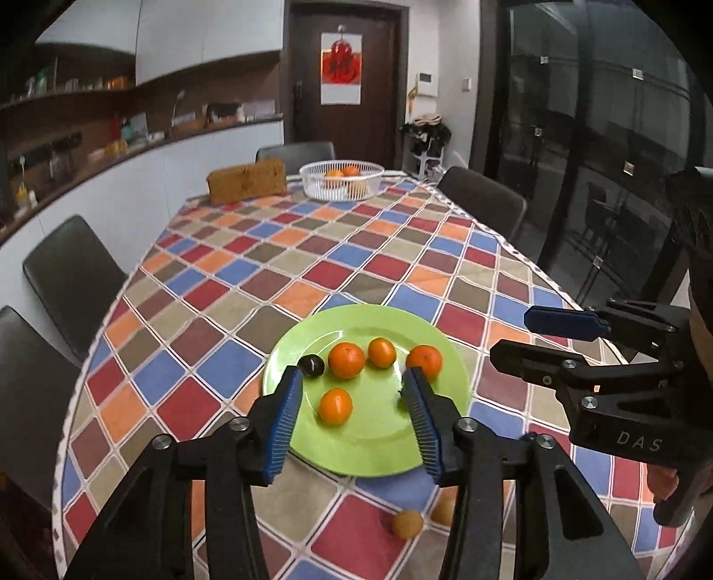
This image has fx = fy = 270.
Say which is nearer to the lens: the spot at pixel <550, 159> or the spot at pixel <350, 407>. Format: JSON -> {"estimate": "spot at pixel <350, 407>"}
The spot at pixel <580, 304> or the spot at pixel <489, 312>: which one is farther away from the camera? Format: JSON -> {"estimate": "spot at pixel <580, 304>"}
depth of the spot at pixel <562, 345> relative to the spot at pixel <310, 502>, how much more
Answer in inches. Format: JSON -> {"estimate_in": 5.5}
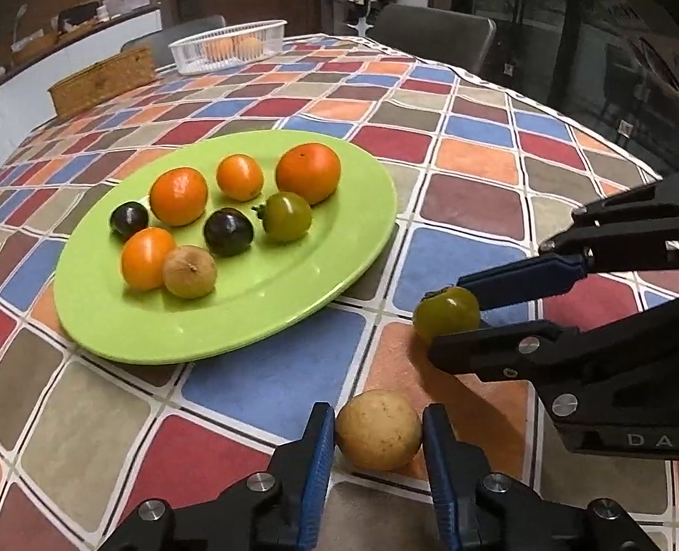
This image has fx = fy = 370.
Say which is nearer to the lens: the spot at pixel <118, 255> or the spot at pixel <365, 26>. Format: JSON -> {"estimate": "spot at pixel <118, 255>"}
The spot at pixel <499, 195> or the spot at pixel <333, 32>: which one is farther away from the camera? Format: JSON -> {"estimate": "spot at pixel <333, 32>"}
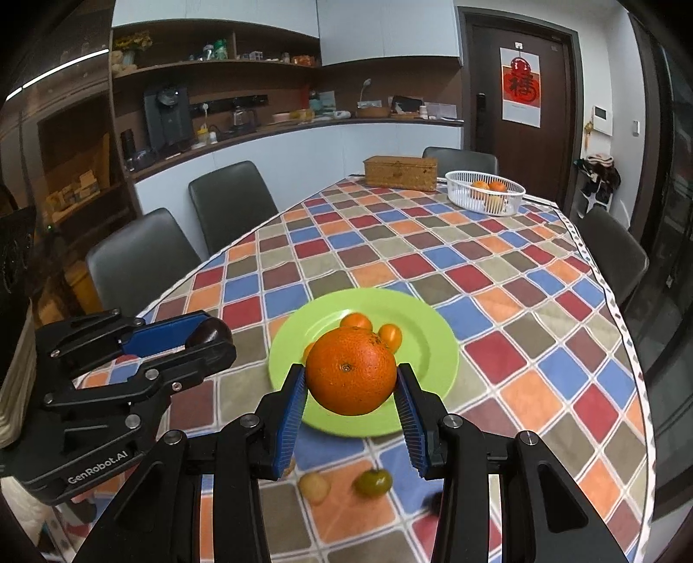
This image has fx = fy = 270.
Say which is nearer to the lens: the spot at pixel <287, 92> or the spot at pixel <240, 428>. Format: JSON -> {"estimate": "spot at pixel <240, 428>"}
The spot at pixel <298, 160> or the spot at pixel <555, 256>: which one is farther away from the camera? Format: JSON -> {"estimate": "spot at pixel <298, 160>"}
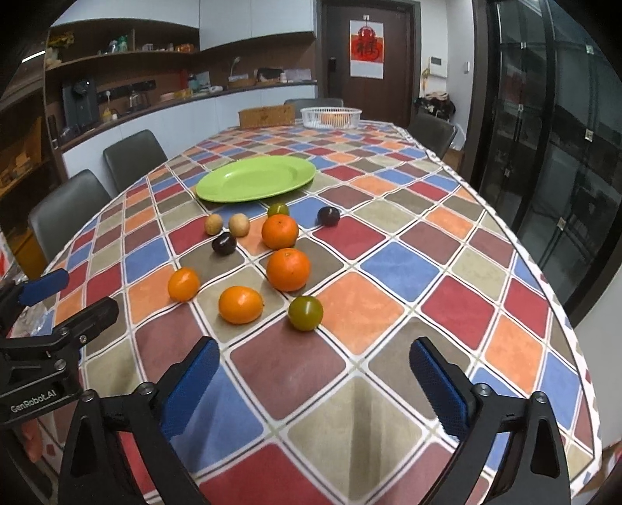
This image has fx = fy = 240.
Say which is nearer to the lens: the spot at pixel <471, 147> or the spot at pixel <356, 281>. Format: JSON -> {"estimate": "spot at pixel <356, 281>"}
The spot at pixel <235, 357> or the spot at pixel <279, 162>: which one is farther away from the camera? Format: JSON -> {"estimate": "spot at pixel <279, 162>"}
